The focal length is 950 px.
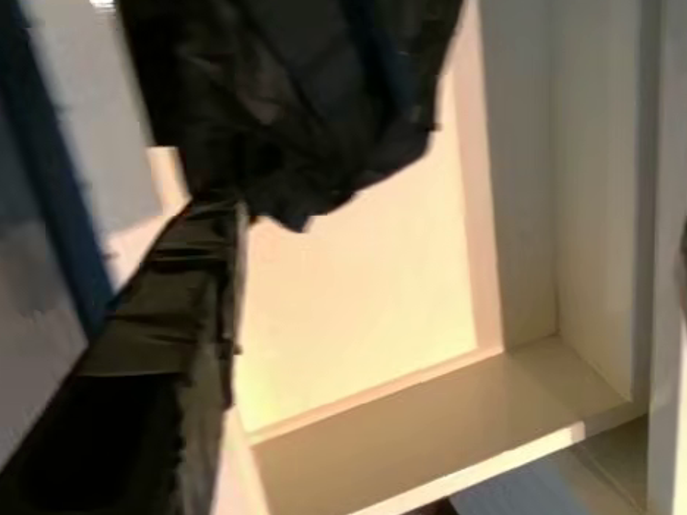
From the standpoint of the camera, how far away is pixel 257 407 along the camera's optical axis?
0.452 m

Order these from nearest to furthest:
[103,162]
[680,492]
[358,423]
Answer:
[103,162]
[680,492]
[358,423]

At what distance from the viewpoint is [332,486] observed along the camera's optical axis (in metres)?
0.425

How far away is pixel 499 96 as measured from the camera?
41.7 cm

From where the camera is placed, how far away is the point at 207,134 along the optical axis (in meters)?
0.293

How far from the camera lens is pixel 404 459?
0.434 meters

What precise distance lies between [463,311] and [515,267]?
3.4cm

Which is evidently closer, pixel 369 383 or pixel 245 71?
pixel 245 71

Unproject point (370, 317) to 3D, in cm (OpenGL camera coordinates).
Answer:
(1.3, -2.9, -45.1)

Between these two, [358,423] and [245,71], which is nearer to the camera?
[245,71]

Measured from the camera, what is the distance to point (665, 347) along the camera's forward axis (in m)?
0.363

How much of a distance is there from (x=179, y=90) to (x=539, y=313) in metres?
0.265

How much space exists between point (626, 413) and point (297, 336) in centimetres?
16.2

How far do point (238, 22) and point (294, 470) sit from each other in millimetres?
230

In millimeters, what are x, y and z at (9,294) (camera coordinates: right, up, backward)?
(-241, -27, -694)

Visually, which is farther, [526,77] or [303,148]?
[526,77]

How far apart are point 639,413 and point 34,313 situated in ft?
1.488

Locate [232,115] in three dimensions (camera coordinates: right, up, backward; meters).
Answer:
(-0.033, 0.043, -0.288)

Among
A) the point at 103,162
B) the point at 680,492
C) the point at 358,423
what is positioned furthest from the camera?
the point at 358,423

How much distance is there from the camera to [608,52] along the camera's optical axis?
1.183ft

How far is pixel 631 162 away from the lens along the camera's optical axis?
1.215ft

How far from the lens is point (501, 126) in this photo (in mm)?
425

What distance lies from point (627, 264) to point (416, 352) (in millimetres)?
118
